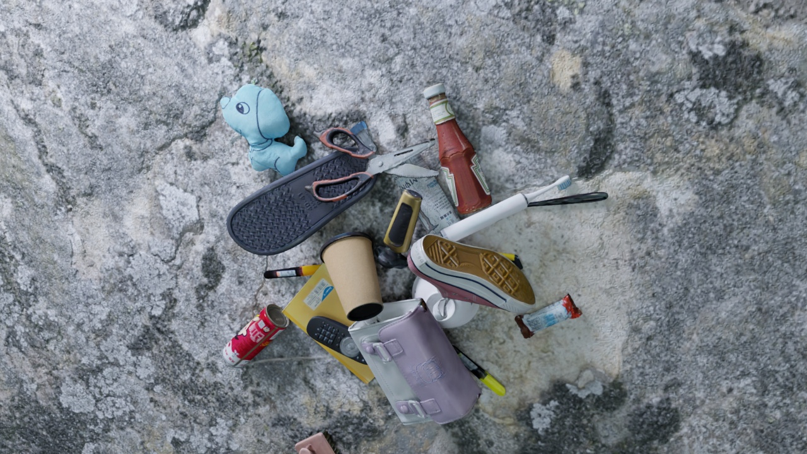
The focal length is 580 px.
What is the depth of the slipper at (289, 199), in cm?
98.3
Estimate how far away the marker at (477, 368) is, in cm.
100.0
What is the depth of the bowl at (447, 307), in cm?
96.2
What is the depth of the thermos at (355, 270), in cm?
94.4
